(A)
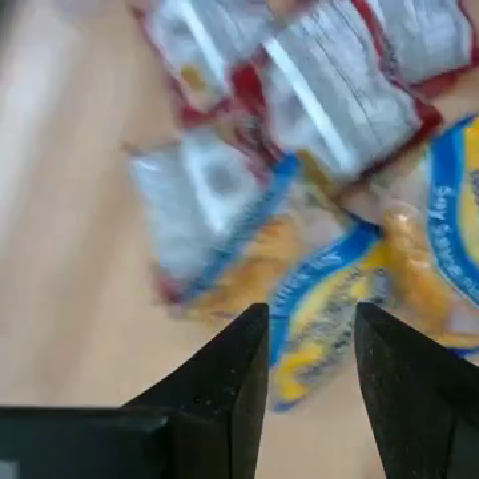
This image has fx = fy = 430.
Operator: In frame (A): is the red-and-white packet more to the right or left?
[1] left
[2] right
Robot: 2
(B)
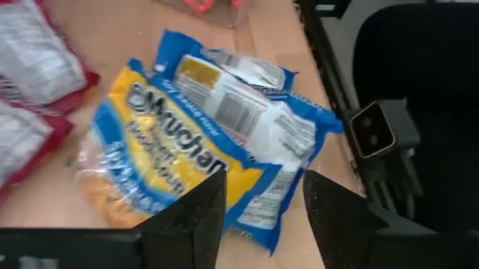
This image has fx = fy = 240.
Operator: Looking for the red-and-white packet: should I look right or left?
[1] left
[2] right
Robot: 1
